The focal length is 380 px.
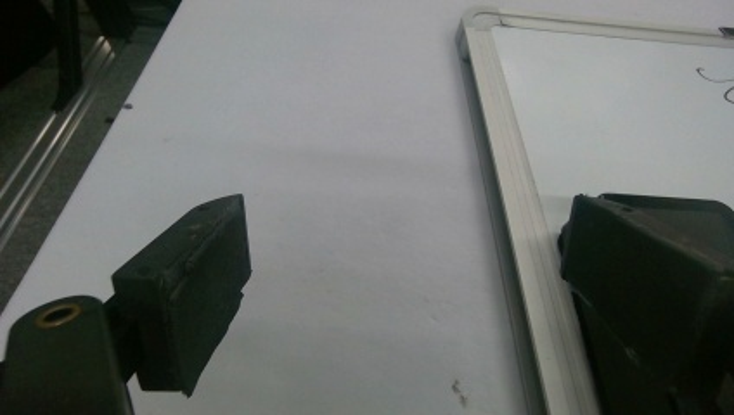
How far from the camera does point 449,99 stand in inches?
8.02

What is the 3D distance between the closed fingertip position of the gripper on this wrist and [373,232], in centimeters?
4.5

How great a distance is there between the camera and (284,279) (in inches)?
5.55

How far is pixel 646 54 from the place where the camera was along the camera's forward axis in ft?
0.75

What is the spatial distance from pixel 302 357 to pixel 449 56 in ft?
0.61

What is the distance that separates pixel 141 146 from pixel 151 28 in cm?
154.2

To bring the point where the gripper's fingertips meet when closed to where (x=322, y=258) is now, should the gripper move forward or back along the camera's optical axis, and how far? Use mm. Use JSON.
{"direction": "forward", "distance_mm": 35}

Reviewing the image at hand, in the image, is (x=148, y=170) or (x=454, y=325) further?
(x=148, y=170)

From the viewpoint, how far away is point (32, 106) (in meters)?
1.11

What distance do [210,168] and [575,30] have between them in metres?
0.23

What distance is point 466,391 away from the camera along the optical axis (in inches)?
4.92

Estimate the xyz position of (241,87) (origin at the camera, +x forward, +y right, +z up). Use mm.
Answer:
(195, -65, 63)

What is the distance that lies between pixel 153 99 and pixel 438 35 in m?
0.17

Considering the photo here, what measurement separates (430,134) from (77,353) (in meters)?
0.17

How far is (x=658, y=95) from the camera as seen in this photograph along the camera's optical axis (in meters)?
0.21

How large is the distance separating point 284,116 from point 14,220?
43.49 inches

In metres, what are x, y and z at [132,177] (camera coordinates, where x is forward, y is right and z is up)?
(0.160, -0.101, 0.013)

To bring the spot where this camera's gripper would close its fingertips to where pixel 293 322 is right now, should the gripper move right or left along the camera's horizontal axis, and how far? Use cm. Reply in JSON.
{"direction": "left", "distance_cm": 3.6}

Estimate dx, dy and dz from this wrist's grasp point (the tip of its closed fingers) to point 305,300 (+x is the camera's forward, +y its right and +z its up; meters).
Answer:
(0.026, -0.032, -0.032)

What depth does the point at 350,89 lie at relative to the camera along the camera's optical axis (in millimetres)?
201

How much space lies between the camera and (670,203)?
0.386 ft

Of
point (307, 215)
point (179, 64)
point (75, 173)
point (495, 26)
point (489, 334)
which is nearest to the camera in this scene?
point (489, 334)

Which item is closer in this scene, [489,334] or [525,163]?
[489,334]

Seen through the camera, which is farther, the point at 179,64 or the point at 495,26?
the point at 495,26

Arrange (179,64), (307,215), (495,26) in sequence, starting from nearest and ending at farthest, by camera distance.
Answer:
(307,215)
(179,64)
(495,26)

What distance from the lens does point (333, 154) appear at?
17.6 centimetres

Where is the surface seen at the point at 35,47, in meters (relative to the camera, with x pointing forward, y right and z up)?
(1.095, -0.973, 0.471)
